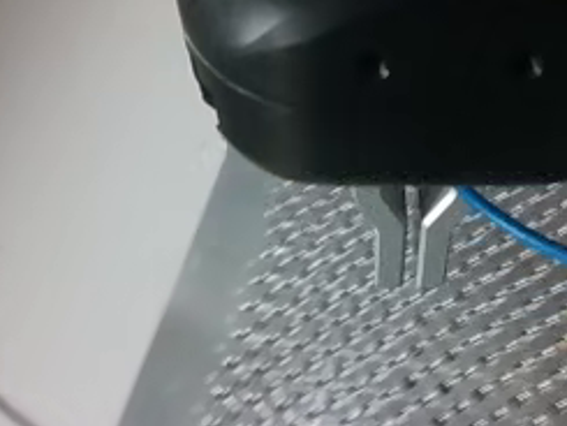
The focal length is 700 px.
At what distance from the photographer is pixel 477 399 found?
1.226ft

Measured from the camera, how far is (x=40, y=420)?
1.501 ft

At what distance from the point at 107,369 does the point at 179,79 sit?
248 mm

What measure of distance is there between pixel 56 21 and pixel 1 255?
26.0 cm

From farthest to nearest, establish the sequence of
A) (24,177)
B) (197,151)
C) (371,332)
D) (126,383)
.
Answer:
1. (24,177)
2. (197,151)
3. (126,383)
4. (371,332)

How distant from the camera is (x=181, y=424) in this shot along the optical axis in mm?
424

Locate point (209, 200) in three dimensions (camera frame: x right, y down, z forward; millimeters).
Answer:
(-52, -9, 512)

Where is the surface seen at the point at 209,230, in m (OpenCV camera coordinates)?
(-0.051, 0.012, 0.497)

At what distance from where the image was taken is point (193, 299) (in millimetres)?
470

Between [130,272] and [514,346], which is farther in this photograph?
[130,272]

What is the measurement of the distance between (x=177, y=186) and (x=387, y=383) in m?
0.22

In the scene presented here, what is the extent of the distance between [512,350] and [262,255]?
17.5 centimetres

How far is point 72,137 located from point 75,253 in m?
0.12

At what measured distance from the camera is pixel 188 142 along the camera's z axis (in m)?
0.55

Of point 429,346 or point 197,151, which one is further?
point 197,151

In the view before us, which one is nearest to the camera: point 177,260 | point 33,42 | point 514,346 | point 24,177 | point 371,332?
point 514,346

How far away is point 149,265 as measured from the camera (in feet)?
1.63

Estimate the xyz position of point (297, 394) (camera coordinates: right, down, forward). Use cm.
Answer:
(0.8, 10.7, 40.9)

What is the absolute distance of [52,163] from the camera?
1.918ft

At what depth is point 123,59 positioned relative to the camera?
633 millimetres

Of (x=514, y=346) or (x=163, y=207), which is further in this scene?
(x=163, y=207)

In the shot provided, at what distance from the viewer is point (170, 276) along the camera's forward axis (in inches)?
19.14

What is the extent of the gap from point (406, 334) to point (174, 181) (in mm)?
217
